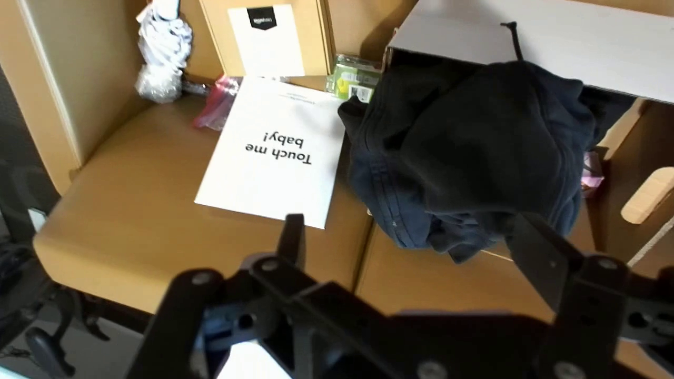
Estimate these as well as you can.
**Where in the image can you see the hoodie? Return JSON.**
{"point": [479, 148]}

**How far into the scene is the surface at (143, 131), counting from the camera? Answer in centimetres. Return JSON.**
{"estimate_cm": 81.6}

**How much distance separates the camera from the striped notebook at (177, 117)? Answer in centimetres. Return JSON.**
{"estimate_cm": null}

